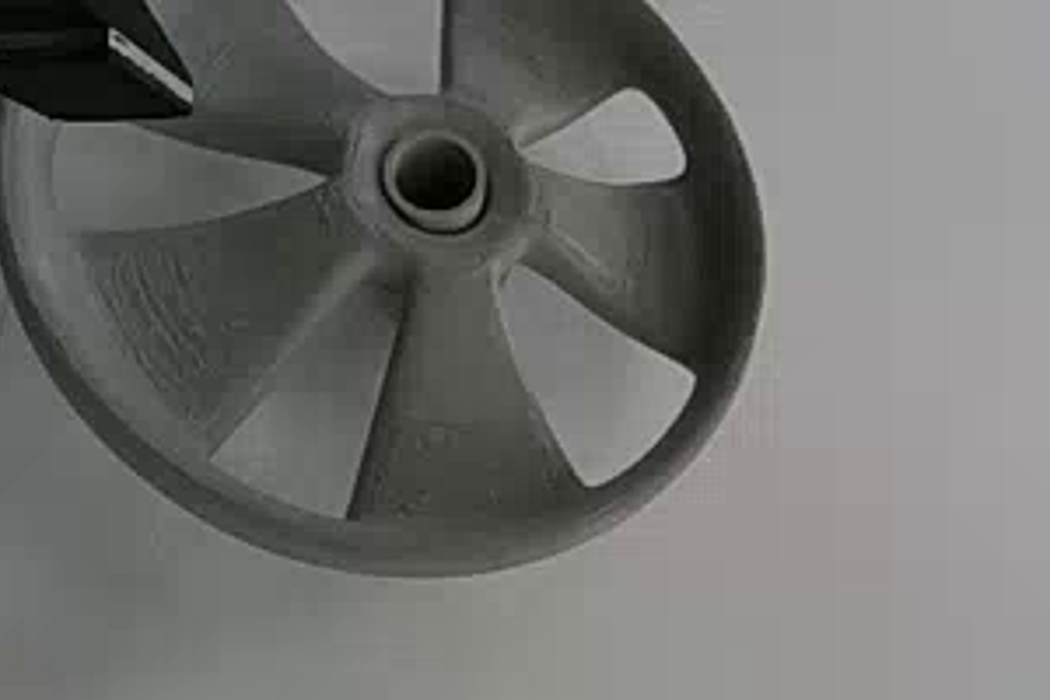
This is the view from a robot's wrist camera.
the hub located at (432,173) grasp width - 3.6 cm.
